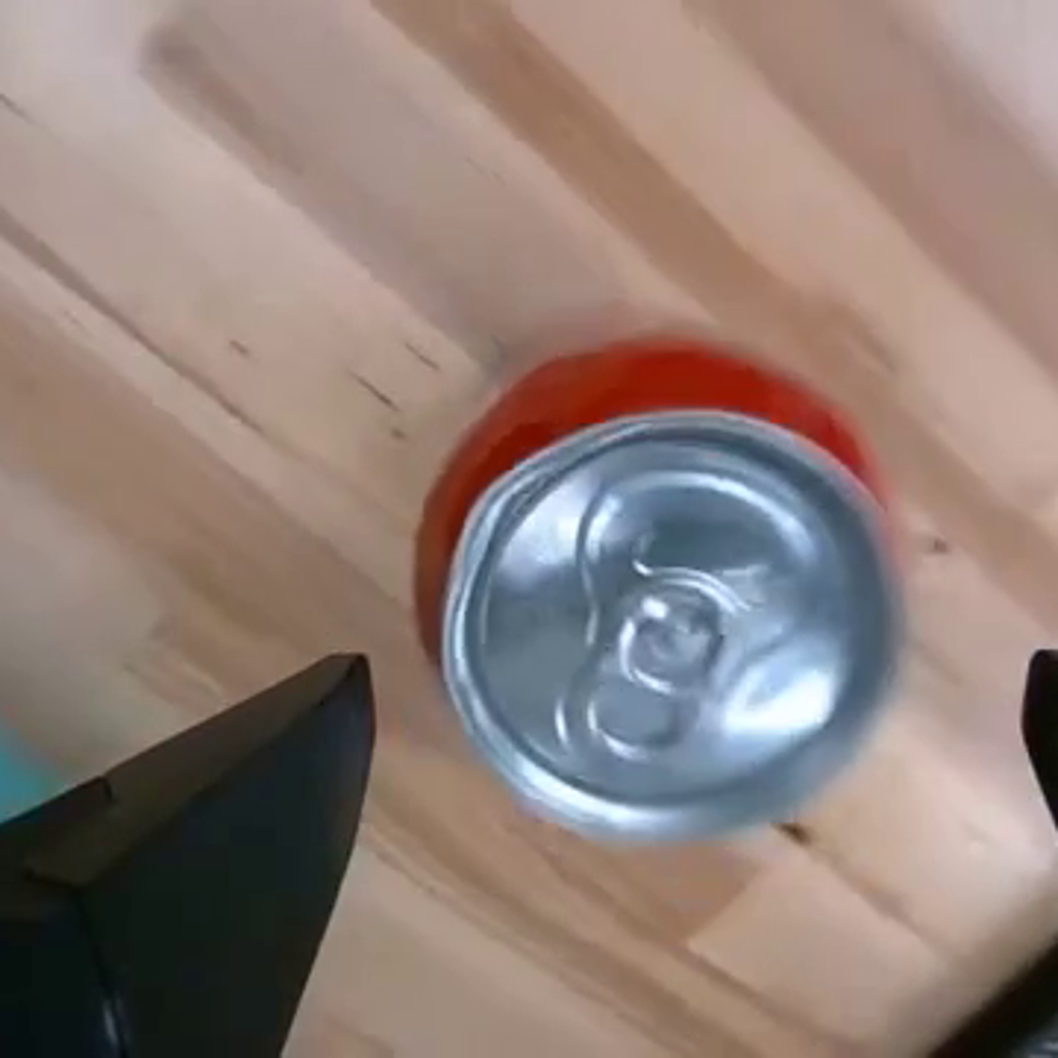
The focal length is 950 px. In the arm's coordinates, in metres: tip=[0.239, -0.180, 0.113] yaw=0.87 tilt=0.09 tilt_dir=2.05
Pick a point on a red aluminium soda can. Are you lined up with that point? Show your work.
Red aluminium soda can: pixel (695, 612)
Going straight down, the gripper lands at: (650, 465)
Gap right in the image ~ -0.001 m
Gap up in the image ~ 0.008 m (as if seen from straight overhead; perspective puts the point's pixel below the landing spot)
Image right, in the arm's axes = (cos(yaw), sin(yaw)) = (cos(0.87), sin(0.87)) = (0.645, 0.764)
Image up, in the arm's axes = (-sin(yaw), cos(yaw)) = (-0.764, 0.645)
Move = gap right * image right + gap up * image up = -0.001 * (0.645, 0.764) + 0.008 * (-0.764, 0.645) = (-0.007, 0.004) m
Target = tip + move = (0.239, -0.180) + (-0.007, 0.004) = (0.232, -0.176) m
Distance to move = sqrt((-0.007)**2 + 0.004**2) = 0.008 m
Lined up (within 0.02 m)? 0.008 < 0.02, so yes
